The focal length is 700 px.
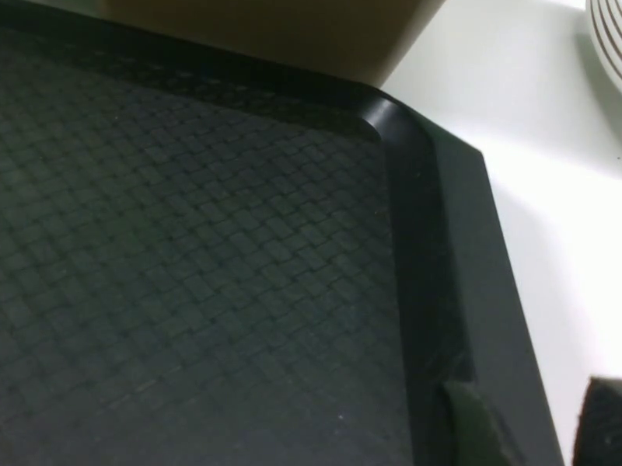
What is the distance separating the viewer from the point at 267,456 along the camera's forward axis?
22.0 centimetres

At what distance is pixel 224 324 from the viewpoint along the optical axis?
254mm

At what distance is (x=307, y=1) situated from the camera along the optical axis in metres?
0.362

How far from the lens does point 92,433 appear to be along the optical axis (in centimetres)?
20.8

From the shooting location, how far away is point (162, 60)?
370mm

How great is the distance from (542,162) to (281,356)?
0.771ft

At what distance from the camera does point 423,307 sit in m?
0.282

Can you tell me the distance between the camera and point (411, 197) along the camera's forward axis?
33.1 centimetres

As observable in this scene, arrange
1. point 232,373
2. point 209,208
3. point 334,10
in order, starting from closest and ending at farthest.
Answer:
point 232,373, point 209,208, point 334,10

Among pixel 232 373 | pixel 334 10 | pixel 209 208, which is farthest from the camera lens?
pixel 334 10

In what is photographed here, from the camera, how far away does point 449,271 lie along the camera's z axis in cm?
28.4

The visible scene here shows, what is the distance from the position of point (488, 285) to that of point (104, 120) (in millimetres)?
183

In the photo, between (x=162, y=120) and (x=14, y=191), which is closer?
(x=14, y=191)

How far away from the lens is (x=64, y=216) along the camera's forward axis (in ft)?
0.883

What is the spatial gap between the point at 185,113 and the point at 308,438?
0.180 m

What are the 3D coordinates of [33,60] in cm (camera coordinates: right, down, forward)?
(-13.3, -8.3, 33.7)

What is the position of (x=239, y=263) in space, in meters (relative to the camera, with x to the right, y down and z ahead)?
(-0.028, 0.012, 0.279)

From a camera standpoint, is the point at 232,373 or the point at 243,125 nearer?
the point at 232,373

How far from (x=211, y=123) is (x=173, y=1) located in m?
0.074

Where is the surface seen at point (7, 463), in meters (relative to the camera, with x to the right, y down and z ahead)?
(-0.085, 0.065, 0.194)

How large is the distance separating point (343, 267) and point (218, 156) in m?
0.081
